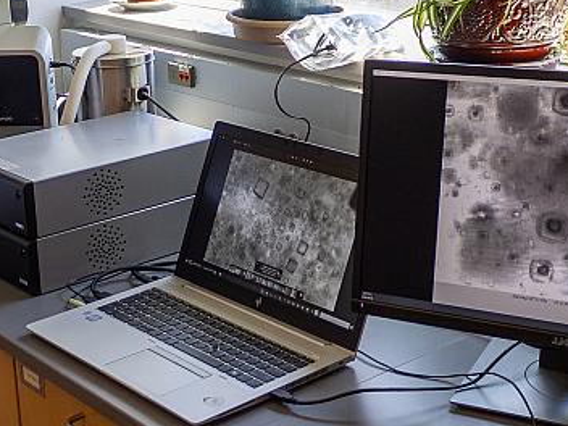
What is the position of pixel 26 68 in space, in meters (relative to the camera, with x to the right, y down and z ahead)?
(-0.52, -0.29, 2.20)

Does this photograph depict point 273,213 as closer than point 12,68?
Yes

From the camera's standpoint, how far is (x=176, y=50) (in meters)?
2.48

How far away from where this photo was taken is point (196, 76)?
238cm

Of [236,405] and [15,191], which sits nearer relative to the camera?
[236,405]

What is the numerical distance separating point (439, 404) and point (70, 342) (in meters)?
0.54

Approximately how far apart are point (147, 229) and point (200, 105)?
530mm

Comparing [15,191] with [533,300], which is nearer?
[533,300]

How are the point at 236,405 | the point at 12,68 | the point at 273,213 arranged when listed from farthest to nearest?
the point at 12,68
the point at 273,213
the point at 236,405

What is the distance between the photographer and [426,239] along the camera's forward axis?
147 cm

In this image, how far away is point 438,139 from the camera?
1445 millimetres

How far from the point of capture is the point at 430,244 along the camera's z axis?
1.47m

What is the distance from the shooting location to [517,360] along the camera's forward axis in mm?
1573

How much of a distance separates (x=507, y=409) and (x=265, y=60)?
104 cm

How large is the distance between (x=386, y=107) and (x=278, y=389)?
397 mm

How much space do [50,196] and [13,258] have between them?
5.4 inches

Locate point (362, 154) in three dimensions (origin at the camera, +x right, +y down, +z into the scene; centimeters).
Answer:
(10, -8, 149)

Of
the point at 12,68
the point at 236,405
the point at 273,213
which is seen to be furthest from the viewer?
the point at 12,68

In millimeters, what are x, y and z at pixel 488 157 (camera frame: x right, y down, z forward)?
(254, -69, 1422)

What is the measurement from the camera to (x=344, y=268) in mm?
1589

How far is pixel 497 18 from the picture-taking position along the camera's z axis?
1733mm

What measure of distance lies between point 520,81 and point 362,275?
325 mm

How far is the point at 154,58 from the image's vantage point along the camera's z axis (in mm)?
2444
